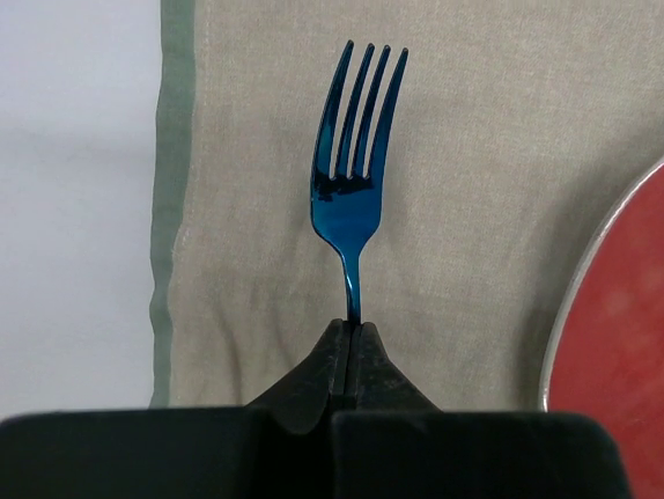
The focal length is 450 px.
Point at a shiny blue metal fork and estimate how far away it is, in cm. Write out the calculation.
Pixel: (353, 193)
Edges: (311, 174), (382, 186)
Span in the image = sqrt((382 - 311)^2 + (186 - 174)^2) = 72 px
Real span ≈ 2.1 cm
Distance = focal length * real span / span in the image = 450 * 2.1 / 72 = 13.1 cm
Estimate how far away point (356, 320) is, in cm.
14.3
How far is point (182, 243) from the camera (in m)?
0.18
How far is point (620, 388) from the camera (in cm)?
15.7
